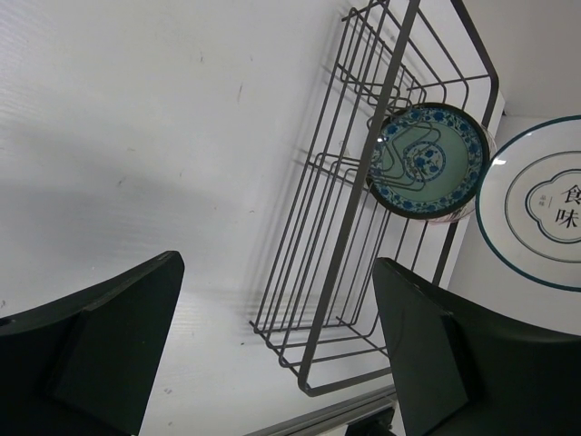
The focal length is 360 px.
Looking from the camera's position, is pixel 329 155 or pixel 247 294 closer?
pixel 247 294

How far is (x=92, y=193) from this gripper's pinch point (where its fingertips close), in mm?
180

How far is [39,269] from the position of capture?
245 mm

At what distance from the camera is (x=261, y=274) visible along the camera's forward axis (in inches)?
15.80

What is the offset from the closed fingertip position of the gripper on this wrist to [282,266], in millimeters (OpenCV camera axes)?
(-3, 36, 270)

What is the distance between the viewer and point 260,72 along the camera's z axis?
0.34 meters

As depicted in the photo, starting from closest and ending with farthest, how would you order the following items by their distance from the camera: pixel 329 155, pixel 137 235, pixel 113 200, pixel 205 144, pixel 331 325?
pixel 113 200, pixel 137 235, pixel 205 144, pixel 329 155, pixel 331 325

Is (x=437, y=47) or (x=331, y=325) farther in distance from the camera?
(x=437, y=47)

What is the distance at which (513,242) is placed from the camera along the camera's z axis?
1.240ft

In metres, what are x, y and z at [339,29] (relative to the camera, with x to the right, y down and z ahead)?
(0.054, -0.215, 0.397)

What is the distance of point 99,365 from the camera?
88 mm

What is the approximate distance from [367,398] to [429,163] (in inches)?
18.97

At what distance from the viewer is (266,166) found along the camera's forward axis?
369 mm

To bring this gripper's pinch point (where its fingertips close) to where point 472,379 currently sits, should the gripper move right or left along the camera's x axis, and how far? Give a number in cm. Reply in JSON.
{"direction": "right", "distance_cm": 4.2}

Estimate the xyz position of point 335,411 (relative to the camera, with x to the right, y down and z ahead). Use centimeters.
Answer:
(7.7, 32.7, 60.8)

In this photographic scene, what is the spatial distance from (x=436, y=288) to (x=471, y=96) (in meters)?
0.73

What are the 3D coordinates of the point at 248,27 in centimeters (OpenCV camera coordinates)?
(-3.8, -17.3, 31.7)

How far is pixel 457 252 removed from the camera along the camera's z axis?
0.88m

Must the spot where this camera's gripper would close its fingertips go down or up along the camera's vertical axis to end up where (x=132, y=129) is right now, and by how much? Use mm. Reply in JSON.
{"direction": "up", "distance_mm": 86}

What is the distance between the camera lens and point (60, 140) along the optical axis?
0.24 metres

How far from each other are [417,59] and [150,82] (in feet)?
1.36

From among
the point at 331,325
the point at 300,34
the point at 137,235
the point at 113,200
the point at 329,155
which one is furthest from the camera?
the point at 331,325

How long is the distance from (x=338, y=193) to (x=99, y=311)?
15.64 inches

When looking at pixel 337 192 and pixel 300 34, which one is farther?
pixel 337 192

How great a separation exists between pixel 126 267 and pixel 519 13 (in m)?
0.67

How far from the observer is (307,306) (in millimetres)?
473

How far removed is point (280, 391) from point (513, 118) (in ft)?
2.90
